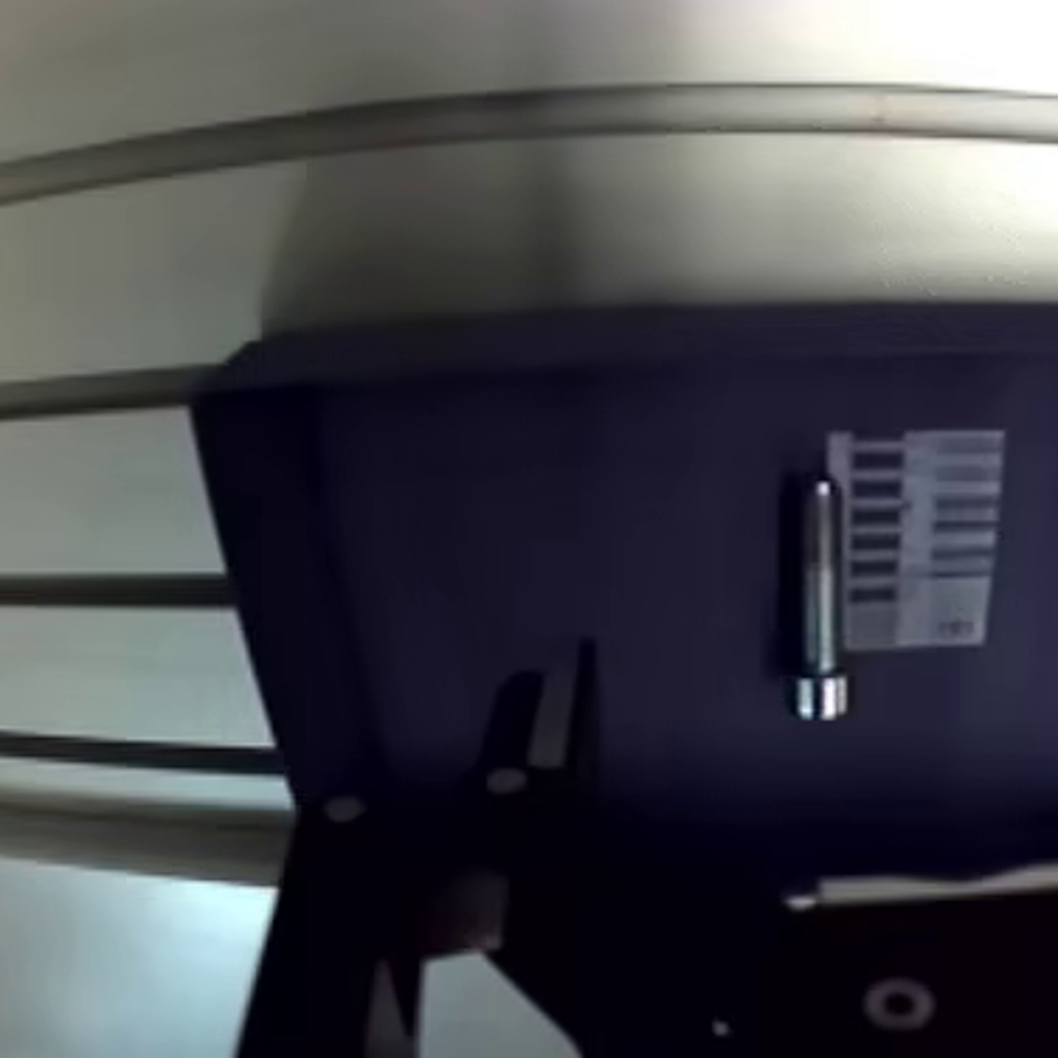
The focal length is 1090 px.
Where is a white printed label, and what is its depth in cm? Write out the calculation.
Location: (918, 476)
Opposite edges: (845, 540), (997, 540)
Apparent span = 997 - 845 = 152 px
Physical span ≈ 3.2 cm
Depth = focal length * physical span / apparent span = 1090 * 3.2 / 152 = 22.9 cm
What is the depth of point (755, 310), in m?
0.198
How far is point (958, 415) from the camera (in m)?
0.207
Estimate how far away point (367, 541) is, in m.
0.222
